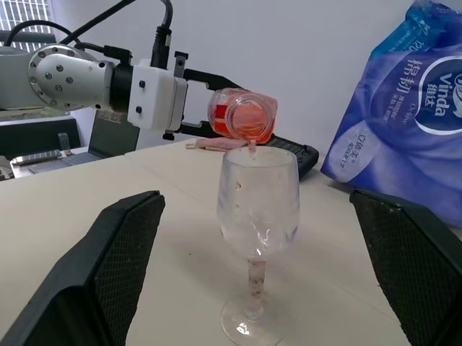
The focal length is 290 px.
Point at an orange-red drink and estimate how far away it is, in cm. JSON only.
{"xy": [245, 119], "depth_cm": 23.4}
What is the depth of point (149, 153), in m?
0.74
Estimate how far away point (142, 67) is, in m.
0.21
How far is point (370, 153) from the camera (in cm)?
48.7
